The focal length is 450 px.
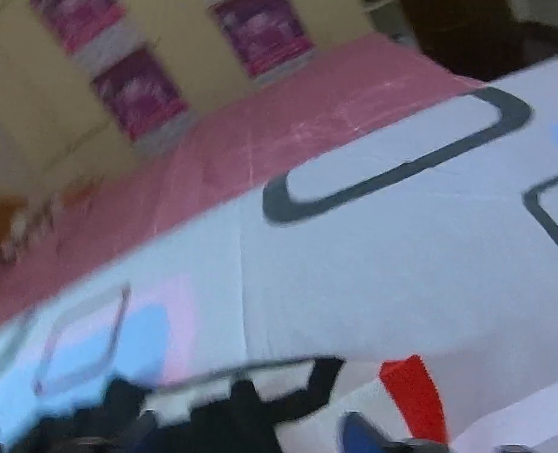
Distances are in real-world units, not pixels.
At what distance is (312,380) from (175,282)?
7.87 inches

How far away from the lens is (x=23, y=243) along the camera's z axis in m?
1.74

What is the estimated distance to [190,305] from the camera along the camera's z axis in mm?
350

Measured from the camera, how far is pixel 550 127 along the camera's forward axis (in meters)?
0.32

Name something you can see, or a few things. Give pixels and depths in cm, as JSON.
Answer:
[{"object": "pink cover", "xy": [282, 119], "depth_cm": 138.1}]

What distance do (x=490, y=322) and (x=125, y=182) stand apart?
6.004 ft

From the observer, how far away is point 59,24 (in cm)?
205.4

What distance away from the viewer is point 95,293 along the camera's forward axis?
45.8cm

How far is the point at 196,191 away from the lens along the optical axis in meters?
1.22

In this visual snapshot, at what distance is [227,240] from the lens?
40.5cm

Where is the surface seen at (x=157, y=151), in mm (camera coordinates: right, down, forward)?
(-670, -441, 2470)

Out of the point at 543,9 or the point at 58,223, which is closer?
the point at 58,223

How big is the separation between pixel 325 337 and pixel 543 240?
14.6 centimetres

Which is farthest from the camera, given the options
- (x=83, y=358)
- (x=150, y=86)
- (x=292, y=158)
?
(x=150, y=86)

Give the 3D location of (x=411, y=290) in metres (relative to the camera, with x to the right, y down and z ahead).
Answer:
(0.078, 0.036, 0.257)

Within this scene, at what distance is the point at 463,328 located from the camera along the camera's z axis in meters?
0.22

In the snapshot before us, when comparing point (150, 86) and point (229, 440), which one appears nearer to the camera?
point (229, 440)

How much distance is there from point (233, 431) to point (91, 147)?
2496mm
